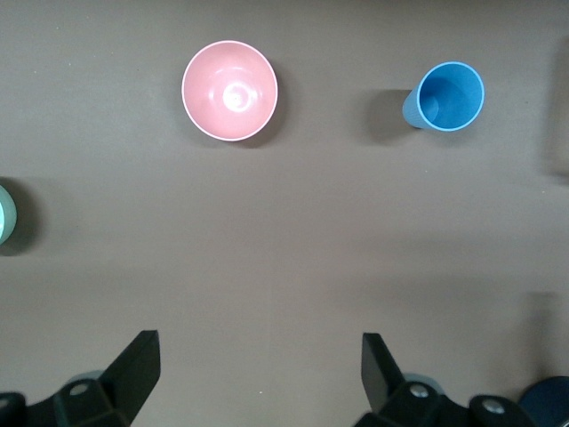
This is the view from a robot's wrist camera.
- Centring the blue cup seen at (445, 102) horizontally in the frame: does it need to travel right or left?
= left
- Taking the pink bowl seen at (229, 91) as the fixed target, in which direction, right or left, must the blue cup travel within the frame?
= left
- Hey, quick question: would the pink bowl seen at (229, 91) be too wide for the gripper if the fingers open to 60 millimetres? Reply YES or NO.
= YES
